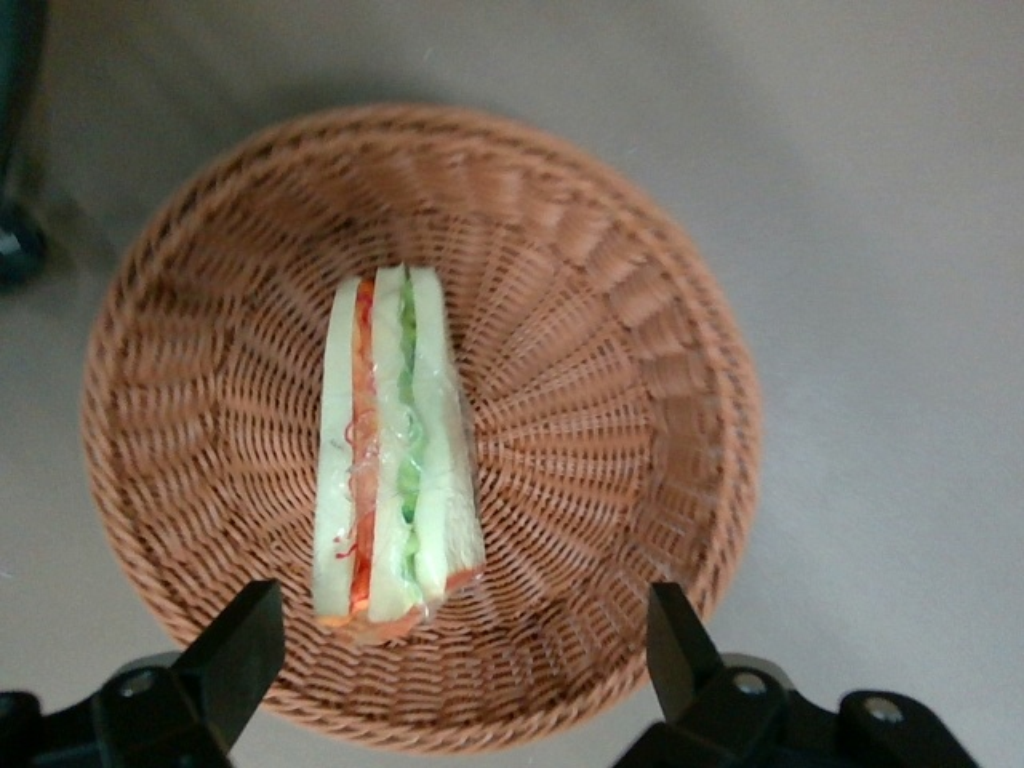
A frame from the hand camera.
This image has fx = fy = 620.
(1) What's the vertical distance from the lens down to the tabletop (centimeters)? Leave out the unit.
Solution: 30.7
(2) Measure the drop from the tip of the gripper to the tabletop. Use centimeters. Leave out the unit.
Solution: 16.0
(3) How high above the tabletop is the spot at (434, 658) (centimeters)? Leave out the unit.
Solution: 2.3
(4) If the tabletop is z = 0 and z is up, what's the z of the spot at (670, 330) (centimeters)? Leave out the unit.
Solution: 3.7
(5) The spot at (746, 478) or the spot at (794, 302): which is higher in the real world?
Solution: spot at (746, 478)
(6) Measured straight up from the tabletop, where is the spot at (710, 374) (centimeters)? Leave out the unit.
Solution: 5.0
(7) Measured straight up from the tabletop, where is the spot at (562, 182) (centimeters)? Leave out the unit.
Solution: 4.8
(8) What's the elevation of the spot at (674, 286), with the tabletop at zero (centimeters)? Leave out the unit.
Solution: 5.1
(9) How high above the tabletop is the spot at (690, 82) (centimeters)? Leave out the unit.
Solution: 0.0
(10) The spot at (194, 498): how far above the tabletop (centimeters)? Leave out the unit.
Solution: 2.9
